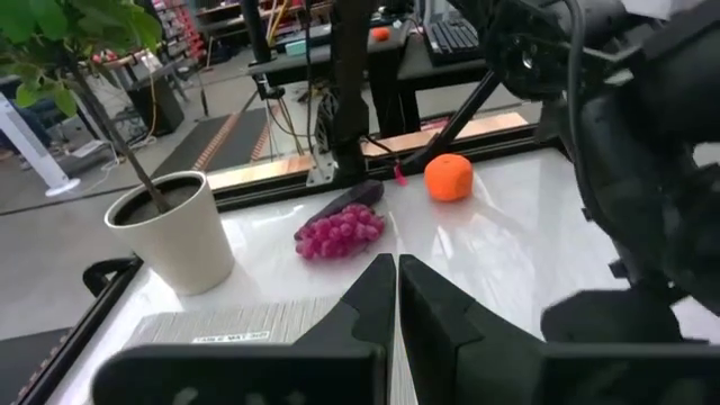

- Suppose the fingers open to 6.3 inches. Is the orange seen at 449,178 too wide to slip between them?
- Nope.
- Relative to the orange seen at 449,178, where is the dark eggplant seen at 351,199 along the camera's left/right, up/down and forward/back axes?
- Left: 5.6 inches, down: 1.2 inches, forward: 0.9 inches.
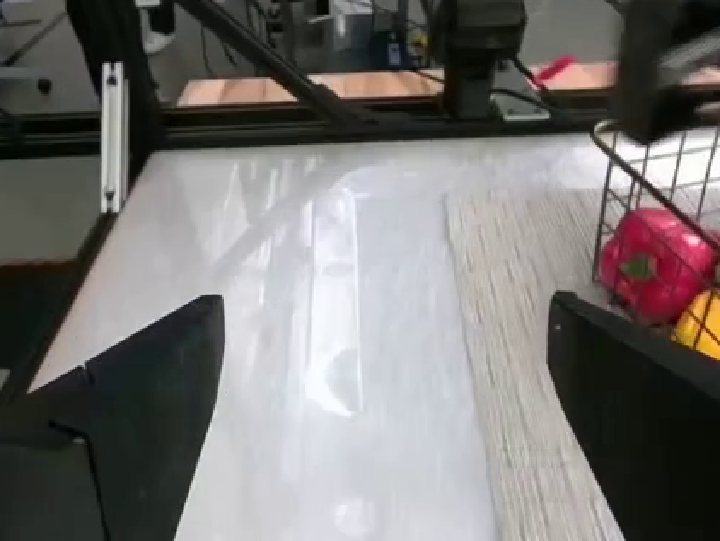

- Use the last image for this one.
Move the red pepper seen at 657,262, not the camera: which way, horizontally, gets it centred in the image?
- Left.
